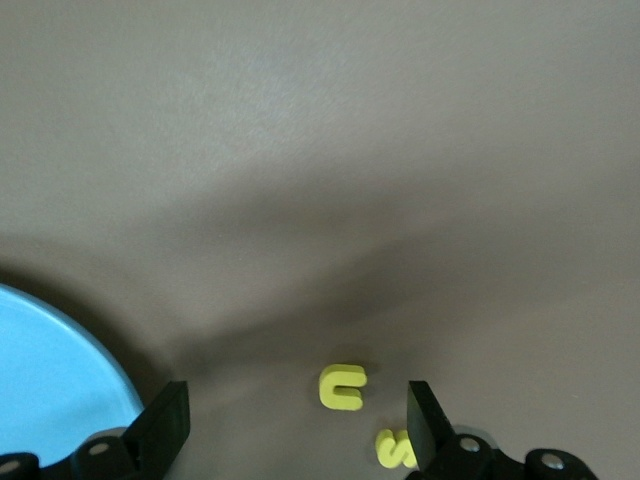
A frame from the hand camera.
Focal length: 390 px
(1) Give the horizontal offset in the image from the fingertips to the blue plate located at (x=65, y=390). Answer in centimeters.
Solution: 12.1 centimeters to the left, approximately.
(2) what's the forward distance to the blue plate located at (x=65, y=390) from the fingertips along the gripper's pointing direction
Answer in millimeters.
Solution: Around 30 millimeters forward.
